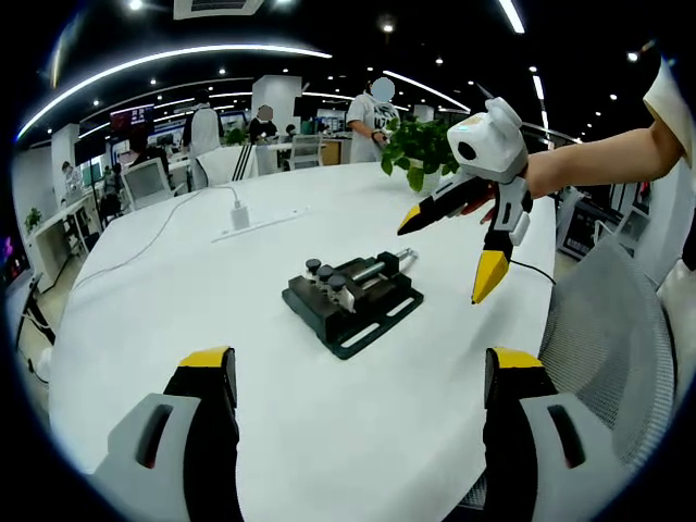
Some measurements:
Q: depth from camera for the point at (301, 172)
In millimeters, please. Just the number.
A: 1112
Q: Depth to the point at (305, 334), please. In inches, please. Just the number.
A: 9.8
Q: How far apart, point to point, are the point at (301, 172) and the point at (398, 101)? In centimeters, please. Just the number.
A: 536.6
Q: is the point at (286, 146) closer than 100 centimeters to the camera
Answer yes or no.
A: No.
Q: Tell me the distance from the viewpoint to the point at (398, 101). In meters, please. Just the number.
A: 4.947
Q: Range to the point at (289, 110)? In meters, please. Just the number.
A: 4.491
